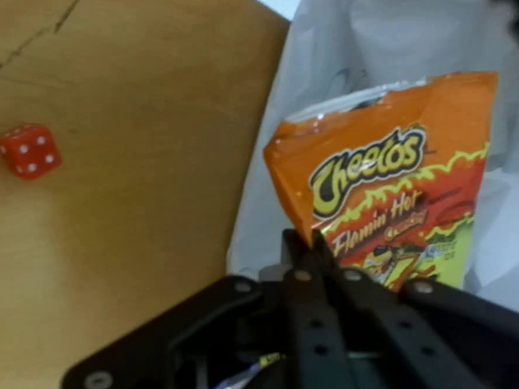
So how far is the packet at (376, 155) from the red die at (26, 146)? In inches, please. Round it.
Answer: 5
